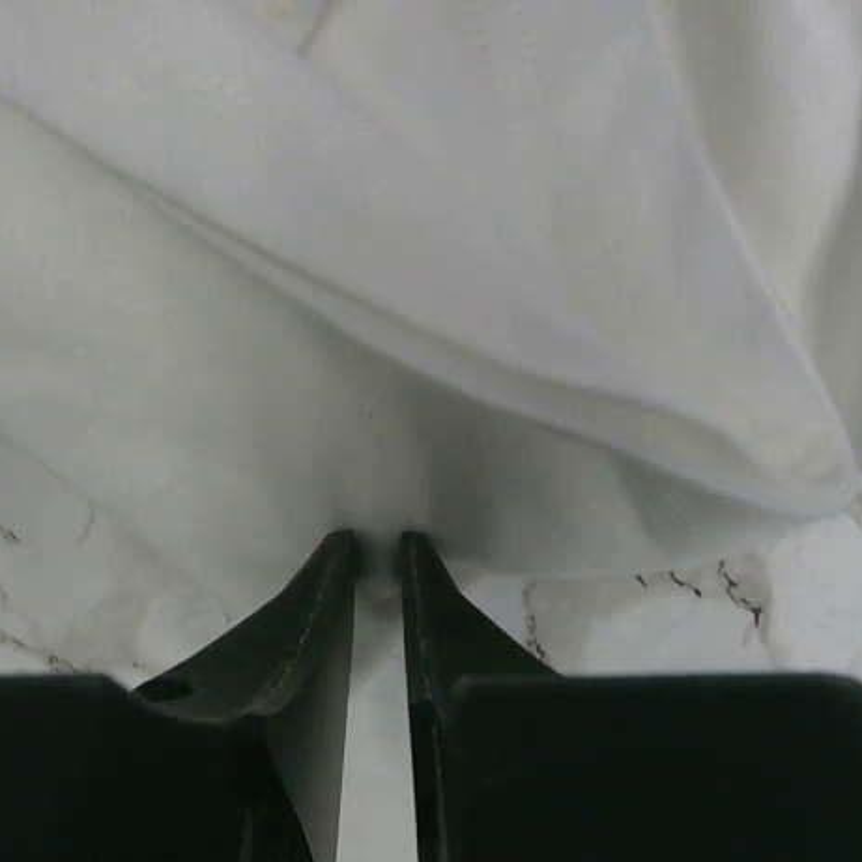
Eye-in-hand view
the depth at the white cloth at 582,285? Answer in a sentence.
Measured from the camera, the white cloth at 582,285 is 5.2 inches away.

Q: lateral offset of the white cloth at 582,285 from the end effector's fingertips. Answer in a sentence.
Measured sideways from the fingers, the position of the white cloth at 582,285 is 1.5 inches to the right.

